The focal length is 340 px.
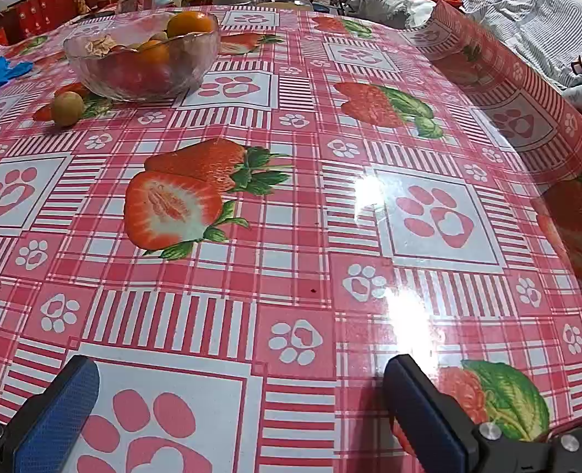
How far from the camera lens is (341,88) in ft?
0.85

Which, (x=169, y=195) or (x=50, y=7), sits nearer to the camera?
(x=169, y=195)

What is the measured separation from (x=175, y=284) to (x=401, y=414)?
0.316ft

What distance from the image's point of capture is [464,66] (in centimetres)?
32.7

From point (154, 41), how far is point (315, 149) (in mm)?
158

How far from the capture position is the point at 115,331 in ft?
0.36

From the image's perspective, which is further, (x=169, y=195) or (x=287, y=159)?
(x=287, y=159)

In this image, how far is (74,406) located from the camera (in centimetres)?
7.6

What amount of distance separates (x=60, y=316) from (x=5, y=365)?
34 millimetres

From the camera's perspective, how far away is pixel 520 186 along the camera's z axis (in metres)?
0.21

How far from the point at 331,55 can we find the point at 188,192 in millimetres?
248

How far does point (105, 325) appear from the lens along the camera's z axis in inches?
4.39

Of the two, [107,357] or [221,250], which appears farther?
[221,250]

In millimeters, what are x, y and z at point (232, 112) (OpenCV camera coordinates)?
(-37, -85, 216)

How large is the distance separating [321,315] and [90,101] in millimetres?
244

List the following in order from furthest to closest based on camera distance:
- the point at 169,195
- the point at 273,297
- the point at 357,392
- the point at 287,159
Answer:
the point at 287,159, the point at 169,195, the point at 273,297, the point at 357,392

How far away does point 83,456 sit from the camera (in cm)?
7.8

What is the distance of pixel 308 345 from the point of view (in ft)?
0.39

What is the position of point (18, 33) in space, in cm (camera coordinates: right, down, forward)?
(-140.4, -117.9, 114.6)

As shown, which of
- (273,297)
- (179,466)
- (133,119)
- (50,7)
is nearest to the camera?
(179,466)

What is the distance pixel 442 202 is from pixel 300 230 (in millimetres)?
90

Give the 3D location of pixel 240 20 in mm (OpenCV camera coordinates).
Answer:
(-56, -300, 394)

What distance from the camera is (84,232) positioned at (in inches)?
5.49
